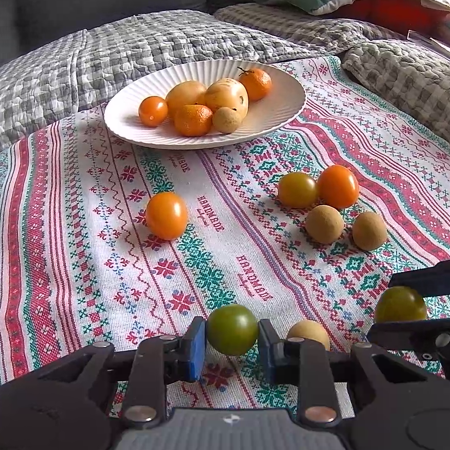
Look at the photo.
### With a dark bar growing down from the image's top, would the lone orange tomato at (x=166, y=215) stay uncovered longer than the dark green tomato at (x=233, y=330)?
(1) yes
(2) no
2

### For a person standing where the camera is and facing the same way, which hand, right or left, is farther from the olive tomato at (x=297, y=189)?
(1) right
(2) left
2

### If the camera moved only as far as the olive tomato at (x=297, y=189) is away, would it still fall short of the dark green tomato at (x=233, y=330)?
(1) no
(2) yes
1

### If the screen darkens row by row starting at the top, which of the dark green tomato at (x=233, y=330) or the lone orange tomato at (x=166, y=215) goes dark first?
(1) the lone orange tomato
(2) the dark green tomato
1

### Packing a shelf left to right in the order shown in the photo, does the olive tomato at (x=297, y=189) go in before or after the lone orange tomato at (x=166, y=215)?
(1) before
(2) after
2

